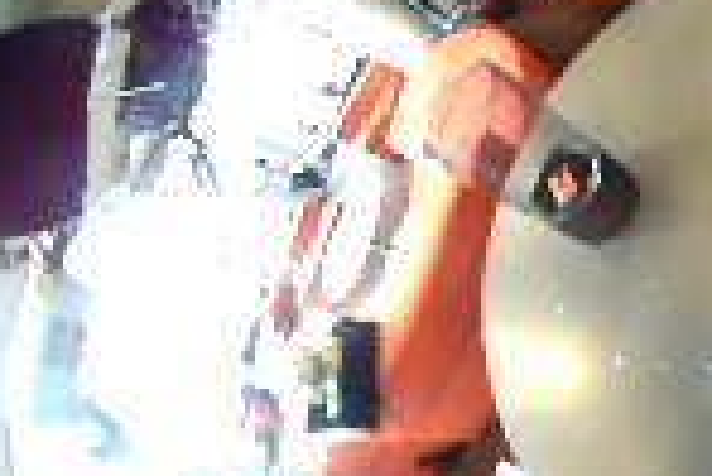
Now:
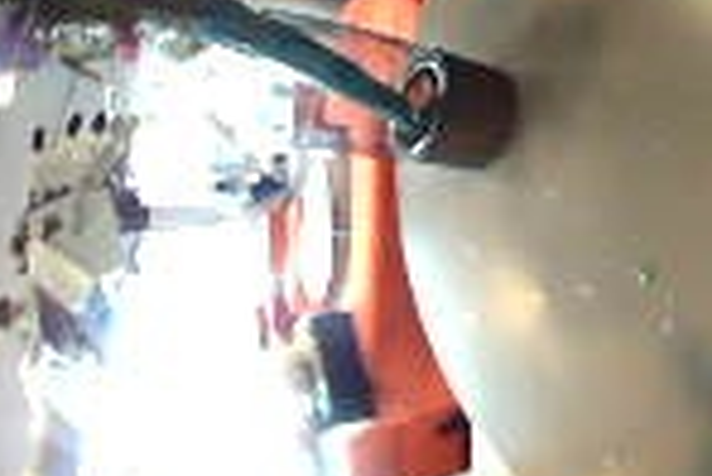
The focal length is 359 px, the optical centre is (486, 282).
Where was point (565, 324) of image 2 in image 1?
[637, 391]
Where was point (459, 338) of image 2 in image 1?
[527, 382]
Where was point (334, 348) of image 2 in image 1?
[352, 353]
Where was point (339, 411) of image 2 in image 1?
[346, 413]
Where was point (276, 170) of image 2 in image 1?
[321, 167]
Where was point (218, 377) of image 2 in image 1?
[200, 341]
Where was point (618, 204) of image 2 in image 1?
[705, 310]
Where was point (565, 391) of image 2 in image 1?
[622, 443]
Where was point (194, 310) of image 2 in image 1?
[199, 269]
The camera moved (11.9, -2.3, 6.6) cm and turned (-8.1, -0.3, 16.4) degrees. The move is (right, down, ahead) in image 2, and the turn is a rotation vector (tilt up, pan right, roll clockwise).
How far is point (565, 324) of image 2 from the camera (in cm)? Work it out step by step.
In image 1: (637, 391)
Lens distortion: too large to triangulate
Depth ≈ 31.6 cm
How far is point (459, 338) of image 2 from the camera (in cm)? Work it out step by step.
In image 1: (527, 382)
Lens distortion: small
Without the rotation = (527, 382) rotated by (8.1, 0.3, -16.4) degrees = (547, 314)
Disparity in x = 547 - 459 = 88 px
Pixels from centre = 547 - 486 = 61 px
Depth = (focal length · move right - pixels from centre · move ahead) / disparity = (359 · 11.9 - 61 · 6.6) / 88 = (4272.1 - 402.6) / 88 = 3869.5 / 88 = 44.0 cm
